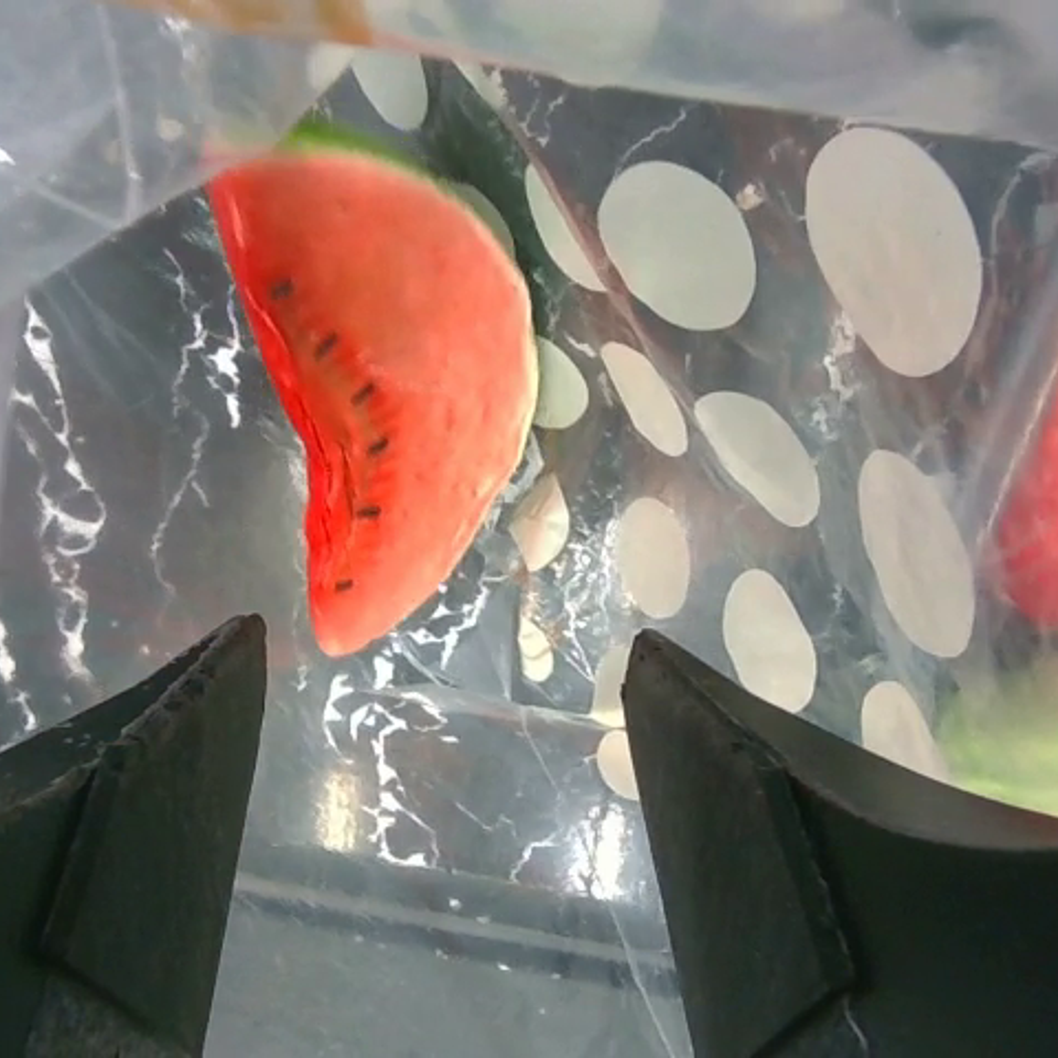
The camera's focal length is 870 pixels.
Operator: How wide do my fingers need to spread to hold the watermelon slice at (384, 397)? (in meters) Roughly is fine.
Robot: 0.07 meters.
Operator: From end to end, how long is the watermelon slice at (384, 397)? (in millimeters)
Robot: 113 millimeters.
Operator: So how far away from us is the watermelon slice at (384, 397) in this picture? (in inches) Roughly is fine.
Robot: 8 inches.
